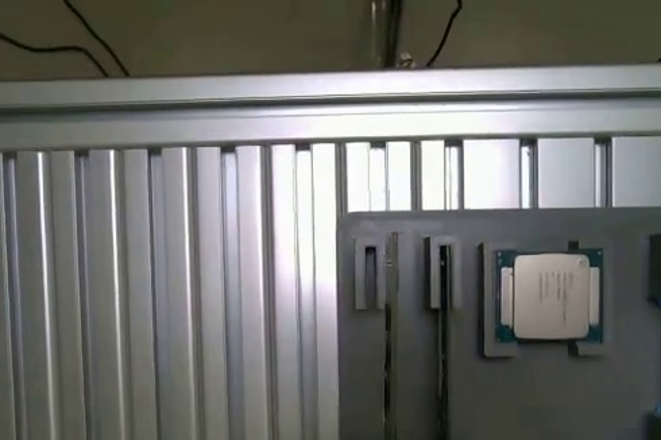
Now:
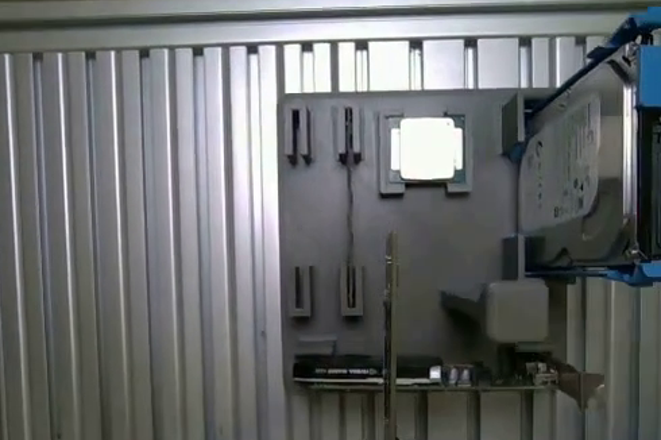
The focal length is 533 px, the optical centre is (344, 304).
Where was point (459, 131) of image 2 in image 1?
[595, 272]
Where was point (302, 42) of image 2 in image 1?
[372, 139]
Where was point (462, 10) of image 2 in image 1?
[592, 96]
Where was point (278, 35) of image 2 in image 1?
[339, 130]
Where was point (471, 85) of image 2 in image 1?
[600, 199]
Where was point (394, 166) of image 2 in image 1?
[504, 320]
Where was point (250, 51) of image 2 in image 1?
[299, 149]
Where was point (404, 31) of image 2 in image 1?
[513, 126]
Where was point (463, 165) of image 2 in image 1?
[600, 319]
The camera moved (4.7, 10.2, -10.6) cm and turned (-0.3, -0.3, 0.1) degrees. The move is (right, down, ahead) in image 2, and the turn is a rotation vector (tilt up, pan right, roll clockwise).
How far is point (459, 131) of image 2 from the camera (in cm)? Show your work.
In image 1: (595, 272)
Lens distortion: small
Without the rotation = (595, 272) rotated by (0.3, 0.3, -0.1) degrees = (598, 269)
Disparity in x = 598 - 459 = 139 px
Pixels from centre = 598 - 344 = 254 px
Depth = (focal length * move right - pixels from centre * move ahead) / disparity = (533 * 4.7 - 254 * (-10.6)) / 139 = (2505.1 - (-2692.4)) / 139 = 5197.5 / 139 = 37.4 cm
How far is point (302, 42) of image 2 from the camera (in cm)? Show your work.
In image 1: (372, 139)
Lens distortion: small
Without the rotation = (372, 139) rotated by (0.3, 0.3, -0.1) degrees = (375, 136)
Disparity in y = 136 - 42 = 94 px
Pixels from centre = 136 - 304 = -168 px
Depth = (focal length * move down - pixels from centre * move ahead) / disparity = (533 * 10.2 - (-168) * (-10.6)) / 94 = (5436.6 - 1780.8) / 94 = 3655.8 / 94 = 38.9 cm
